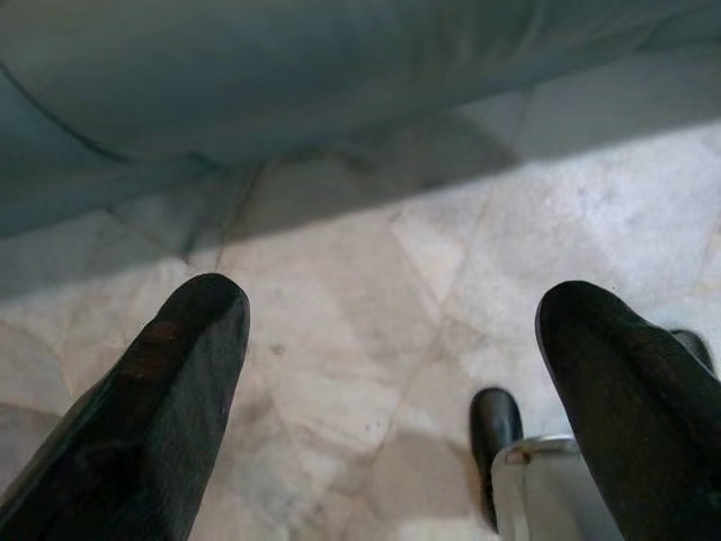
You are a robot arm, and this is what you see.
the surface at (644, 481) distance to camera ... 2.7 inches
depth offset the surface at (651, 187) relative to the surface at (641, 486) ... 21.8 inches
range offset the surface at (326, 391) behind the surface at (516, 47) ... 13.2 inches
